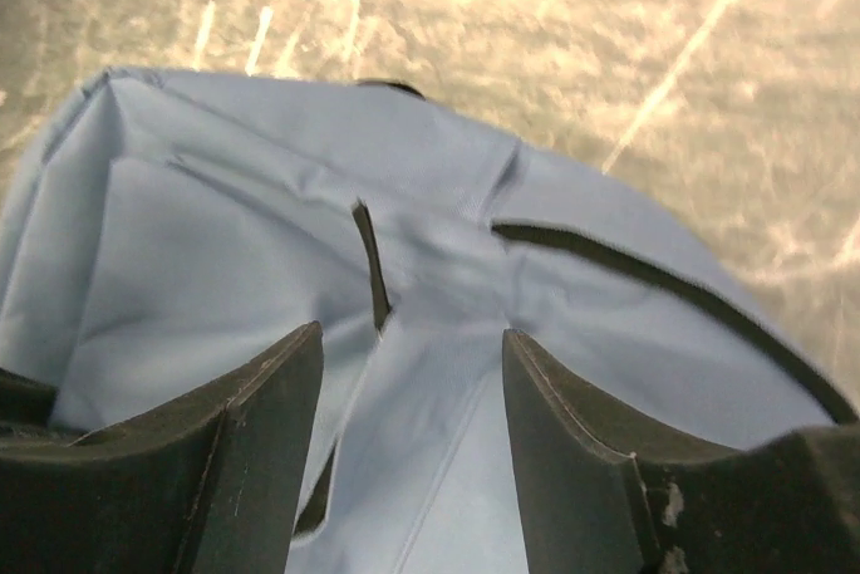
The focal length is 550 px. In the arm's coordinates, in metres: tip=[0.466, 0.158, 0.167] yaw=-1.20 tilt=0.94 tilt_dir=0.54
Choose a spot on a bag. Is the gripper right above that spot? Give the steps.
Bag: at (188, 240)
Going straight down, the gripper lands at: (447, 328)
Gap right in the picture: about -0.104 m
Gap up in the picture: about 0.034 m
Picture right, in the arm's axes = (cos(yaw), sin(yaw)) = (cos(-1.20), sin(-1.20)) = (0.362, -0.932)
Picture up, in the arm's axes = (-sin(yaw), cos(yaw)) = (0.932, 0.362)
Move = gap right * picture right + gap up * picture up = -0.104 * (0.362, -0.932) + 0.034 * (0.932, 0.362) = (-0.006, 0.109) m
Target = tip + move = (0.466, 0.158) + (-0.006, 0.109) = (0.460, 0.267) m
Distance to move = sqrt((-0.006)^2 + 0.109^2) = 0.109 m
Lined up (within 0.02 m)? 0.109 >= 0.02, so no
